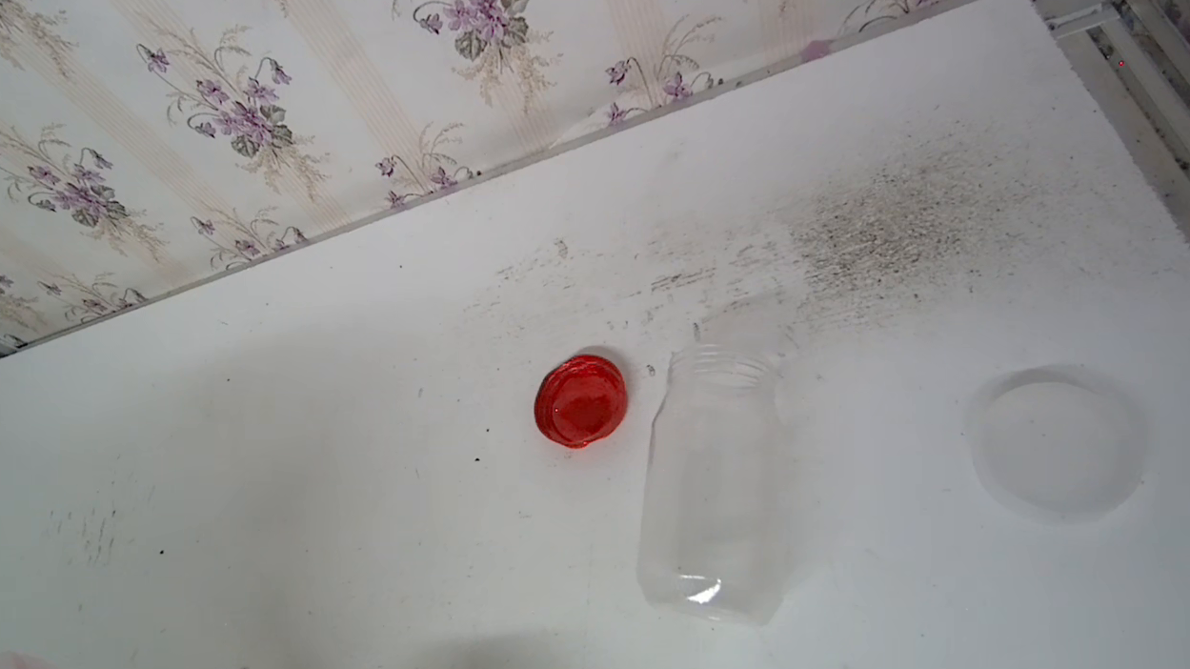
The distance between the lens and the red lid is 44 centimeters.
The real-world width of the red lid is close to 7 centimeters.
